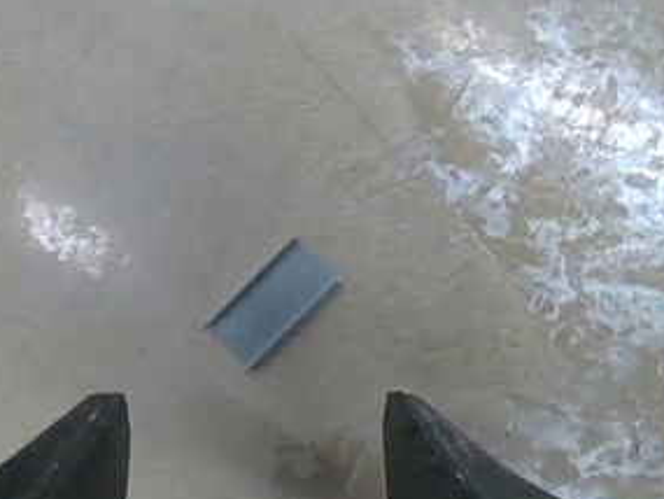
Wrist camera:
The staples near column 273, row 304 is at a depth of 0.19 m.
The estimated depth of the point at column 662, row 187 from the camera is 0.18 m.
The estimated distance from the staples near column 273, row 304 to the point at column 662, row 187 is 0.08 m.
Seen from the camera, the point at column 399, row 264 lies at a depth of 0.19 m.
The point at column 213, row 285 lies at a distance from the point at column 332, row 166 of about 0.03 m.
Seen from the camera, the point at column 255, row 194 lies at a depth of 0.19 m.
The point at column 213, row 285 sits 0.19 m from the camera.
